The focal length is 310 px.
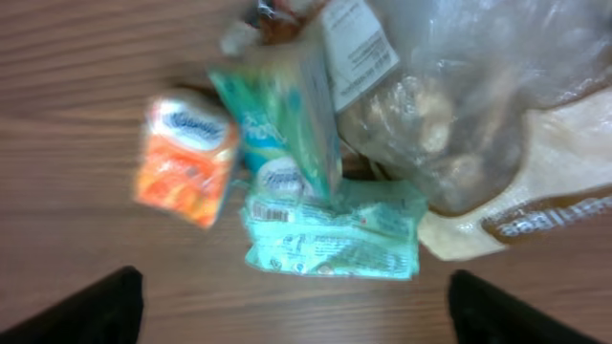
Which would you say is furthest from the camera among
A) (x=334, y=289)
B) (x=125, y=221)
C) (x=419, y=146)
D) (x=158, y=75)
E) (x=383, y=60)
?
(x=334, y=289)

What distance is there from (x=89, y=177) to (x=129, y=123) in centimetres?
5.7

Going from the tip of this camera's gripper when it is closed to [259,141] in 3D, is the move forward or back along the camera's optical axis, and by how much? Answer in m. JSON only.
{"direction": "forward", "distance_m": 0.067}

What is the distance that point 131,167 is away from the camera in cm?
21.2

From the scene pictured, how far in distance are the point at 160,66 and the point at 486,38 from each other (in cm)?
16.5

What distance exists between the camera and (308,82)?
5.24 inches

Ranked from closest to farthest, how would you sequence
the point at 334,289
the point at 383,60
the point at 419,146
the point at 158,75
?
the point at 383,60
the point at 419,146
the point at 158,75
the point at 334,289

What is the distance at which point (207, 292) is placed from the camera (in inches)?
10.54

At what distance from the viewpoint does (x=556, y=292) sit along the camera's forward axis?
0.817ft

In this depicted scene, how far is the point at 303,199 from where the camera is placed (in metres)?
0.19

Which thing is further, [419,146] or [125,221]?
[125,221]

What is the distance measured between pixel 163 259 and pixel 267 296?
0.09 metres

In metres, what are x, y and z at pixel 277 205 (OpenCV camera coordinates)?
(-0.016, 0.022, 0.191)

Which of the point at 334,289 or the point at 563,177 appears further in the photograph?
the point at 334,289

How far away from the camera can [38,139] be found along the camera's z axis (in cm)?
20.5

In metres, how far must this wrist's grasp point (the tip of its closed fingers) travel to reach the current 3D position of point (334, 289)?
0.18

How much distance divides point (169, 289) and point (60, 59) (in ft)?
0.63

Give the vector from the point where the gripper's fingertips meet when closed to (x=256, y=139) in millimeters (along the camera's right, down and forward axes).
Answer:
(-24, -51, 66)

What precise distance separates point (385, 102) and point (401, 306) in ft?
0.64

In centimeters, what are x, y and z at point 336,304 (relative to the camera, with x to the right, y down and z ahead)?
(2.8, 11.5, 26.7)

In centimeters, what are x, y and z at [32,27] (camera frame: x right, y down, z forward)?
(-15.1, -8.0, 17.1)

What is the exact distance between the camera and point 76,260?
0.841 feet

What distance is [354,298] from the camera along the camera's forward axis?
26.2 centimetres

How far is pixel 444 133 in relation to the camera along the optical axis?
0.15m

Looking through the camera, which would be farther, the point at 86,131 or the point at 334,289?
the point at 334,289

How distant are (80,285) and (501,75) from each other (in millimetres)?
343

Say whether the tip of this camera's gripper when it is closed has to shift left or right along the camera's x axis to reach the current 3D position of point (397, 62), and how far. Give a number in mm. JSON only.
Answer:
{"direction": "right", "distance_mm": 41}
